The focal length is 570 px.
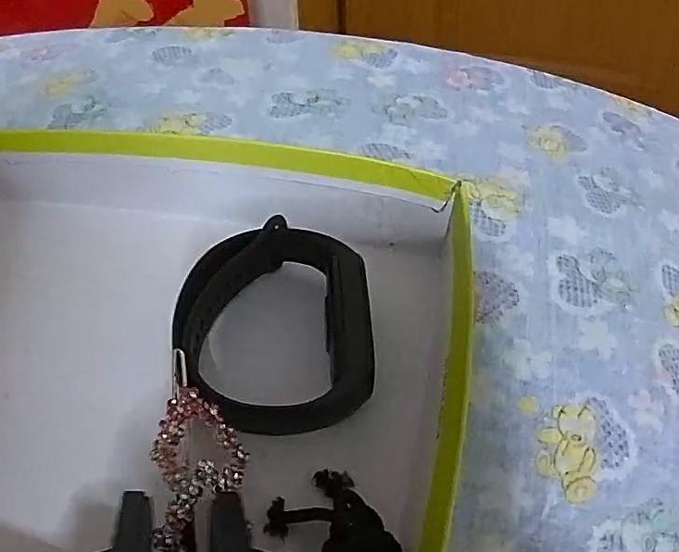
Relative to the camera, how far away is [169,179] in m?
0.189

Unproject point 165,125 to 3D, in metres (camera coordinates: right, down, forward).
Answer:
(-0.075, -0.070, 0.243)

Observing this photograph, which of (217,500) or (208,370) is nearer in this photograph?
(217,500)

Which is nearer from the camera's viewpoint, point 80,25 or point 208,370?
point 208,370

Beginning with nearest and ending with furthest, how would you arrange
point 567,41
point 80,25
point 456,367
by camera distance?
point 456,367 < point 80,25 < point 567,41

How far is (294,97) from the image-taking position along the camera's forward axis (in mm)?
263

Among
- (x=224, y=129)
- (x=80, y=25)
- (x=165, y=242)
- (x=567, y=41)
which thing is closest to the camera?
(x=165, y=242)

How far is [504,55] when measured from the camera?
0.947m

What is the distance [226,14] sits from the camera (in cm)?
70.9

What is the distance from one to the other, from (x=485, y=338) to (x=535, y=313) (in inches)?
0.91

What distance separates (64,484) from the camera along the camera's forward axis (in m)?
0.128

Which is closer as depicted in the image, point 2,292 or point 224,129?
point 2,292

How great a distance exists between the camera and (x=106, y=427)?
141 millimetres

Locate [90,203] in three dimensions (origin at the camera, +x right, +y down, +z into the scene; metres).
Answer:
(-0.092, -0.030, 0.199)

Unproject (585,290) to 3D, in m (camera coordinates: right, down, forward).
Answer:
(0.090, 0.002, 0.193)

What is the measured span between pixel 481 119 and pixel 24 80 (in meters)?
0.249

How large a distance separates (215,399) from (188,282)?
3.8 centimetres

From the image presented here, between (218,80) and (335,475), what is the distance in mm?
212

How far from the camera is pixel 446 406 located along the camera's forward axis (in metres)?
0.128

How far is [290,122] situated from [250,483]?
165 millimetres

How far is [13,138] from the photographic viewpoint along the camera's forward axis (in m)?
0.188

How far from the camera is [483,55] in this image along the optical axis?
942 mm

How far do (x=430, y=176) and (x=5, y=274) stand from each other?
14.8 cm
